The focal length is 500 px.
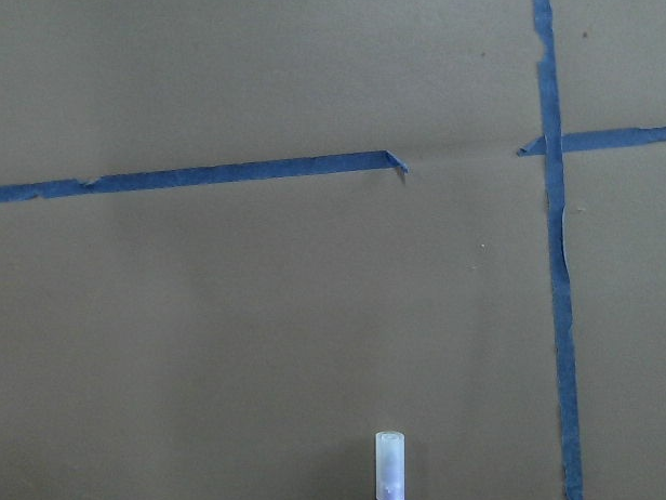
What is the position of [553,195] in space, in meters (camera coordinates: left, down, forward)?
(-0.121, -0.030, 0.276)

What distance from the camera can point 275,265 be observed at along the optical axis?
0.942ft

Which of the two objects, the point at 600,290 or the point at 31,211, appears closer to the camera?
the point at 600,290

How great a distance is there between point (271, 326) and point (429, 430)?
107 mm

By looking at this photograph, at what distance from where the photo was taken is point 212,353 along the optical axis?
0.953ft

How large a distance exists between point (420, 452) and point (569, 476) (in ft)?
0.272

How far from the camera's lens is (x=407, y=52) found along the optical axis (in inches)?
11.03

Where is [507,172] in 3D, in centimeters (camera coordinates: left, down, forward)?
(-9.7, -4.3, 27.8)

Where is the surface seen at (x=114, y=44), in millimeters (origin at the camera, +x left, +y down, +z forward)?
(128, -120, 291)

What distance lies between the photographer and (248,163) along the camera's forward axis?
0.287 meters

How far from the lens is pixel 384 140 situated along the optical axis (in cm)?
28.2

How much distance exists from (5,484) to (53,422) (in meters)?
0.050

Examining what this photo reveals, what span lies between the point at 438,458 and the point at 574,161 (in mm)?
181

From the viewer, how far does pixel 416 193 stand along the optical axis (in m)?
0.281

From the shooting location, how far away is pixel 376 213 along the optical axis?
28.3 cm

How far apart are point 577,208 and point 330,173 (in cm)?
13.8

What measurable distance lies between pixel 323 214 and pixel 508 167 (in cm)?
10.6

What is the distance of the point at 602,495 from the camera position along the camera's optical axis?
277 millimetres

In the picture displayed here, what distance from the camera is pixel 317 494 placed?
287 mm
